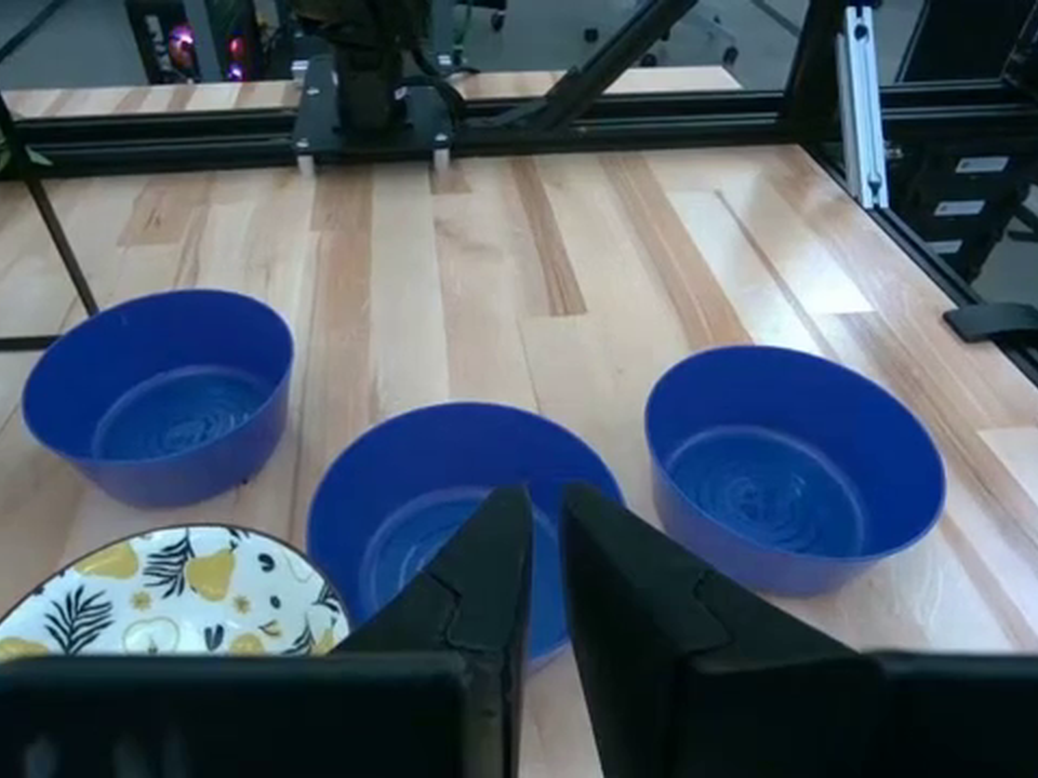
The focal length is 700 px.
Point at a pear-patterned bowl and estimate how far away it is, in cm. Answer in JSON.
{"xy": [189, 591], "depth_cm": 26.2}
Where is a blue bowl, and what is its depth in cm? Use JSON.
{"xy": [156, 392], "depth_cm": 38.7}
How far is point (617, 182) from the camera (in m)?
0.574
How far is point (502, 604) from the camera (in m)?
0.067
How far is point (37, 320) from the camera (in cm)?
44.0
